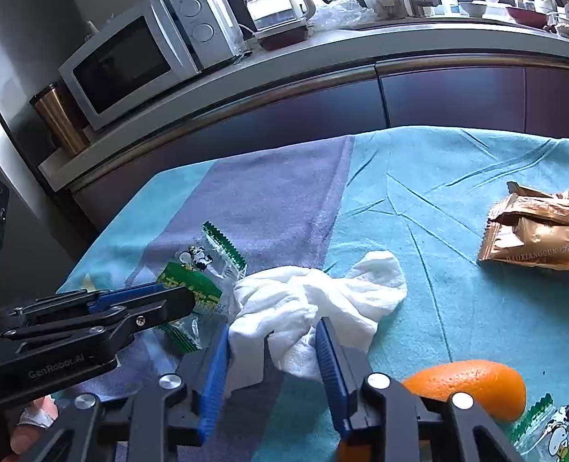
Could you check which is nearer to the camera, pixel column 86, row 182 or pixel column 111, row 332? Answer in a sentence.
Pixel column 111, row 332 is closer to the camera.
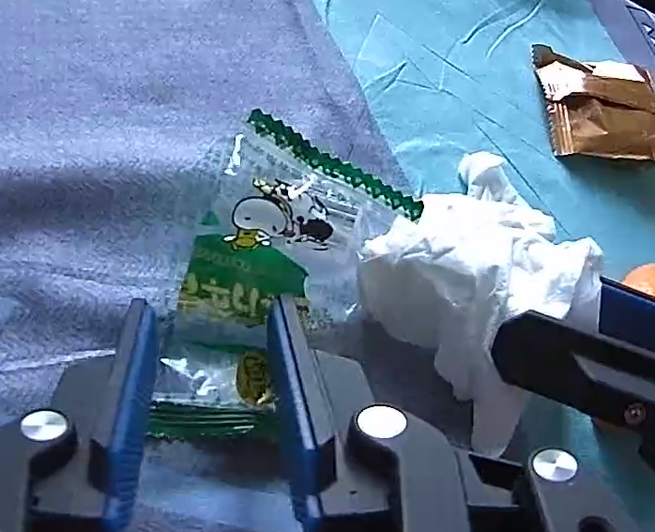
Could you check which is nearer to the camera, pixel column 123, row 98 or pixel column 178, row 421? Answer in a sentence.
Pixel column 178, row 421 is closer to the camera.
